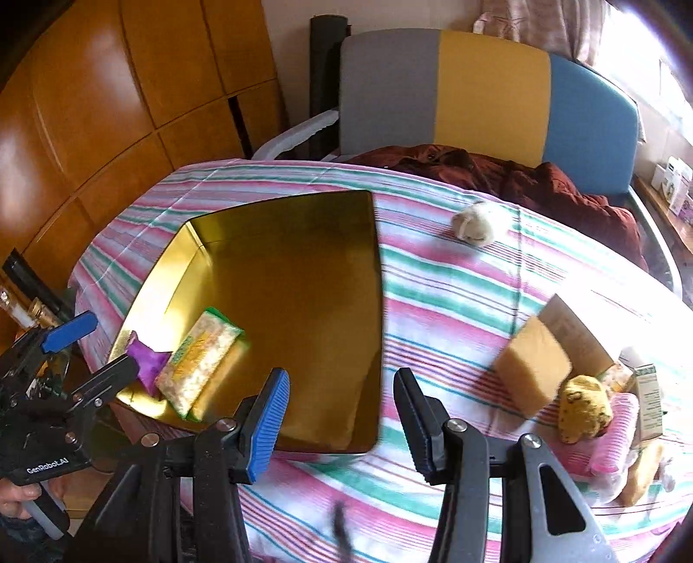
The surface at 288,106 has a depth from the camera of 118.3 centimetres.
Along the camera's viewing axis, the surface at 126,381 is 11.9 centimetres out.
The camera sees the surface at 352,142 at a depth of 91.5 centimetres.
